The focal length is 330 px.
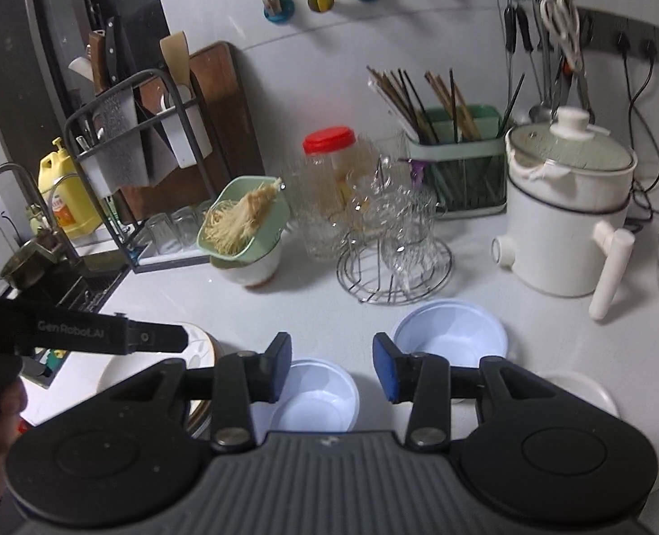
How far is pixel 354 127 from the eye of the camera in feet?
1.86

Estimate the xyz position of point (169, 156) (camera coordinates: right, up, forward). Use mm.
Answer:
(-279, 191, 506)

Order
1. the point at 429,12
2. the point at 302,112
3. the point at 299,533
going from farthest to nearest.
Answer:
1. the point at 302,112
2. the point at 429,12
3. the point at 299,533

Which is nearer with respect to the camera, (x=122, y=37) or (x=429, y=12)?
(x=122, y=37)

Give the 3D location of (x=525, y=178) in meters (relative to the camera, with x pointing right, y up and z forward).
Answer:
(0.214, 0.096, 0.309)

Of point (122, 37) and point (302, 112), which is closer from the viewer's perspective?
point (122, 37)

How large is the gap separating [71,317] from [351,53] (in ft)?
1.84

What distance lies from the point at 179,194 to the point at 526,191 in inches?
24.35

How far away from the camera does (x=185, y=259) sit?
62.1 centimetres

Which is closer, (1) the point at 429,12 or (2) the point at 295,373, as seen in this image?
(2) the point at 295,373

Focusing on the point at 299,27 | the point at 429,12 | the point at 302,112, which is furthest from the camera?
the point at 302,112

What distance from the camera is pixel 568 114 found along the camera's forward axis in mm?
271

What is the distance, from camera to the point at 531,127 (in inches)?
12.92

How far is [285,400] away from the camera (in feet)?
1.13

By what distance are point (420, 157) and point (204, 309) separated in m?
0.41

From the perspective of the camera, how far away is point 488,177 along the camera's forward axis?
0.49 metres

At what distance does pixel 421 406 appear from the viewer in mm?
67

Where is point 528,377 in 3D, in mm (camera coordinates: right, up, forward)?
(52, -29, 73)

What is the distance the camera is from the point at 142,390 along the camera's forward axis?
0.07m

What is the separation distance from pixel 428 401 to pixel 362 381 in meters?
0.29

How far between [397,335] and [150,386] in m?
0.28

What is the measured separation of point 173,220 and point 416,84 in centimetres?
53.7

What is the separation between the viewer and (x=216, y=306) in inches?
19.77
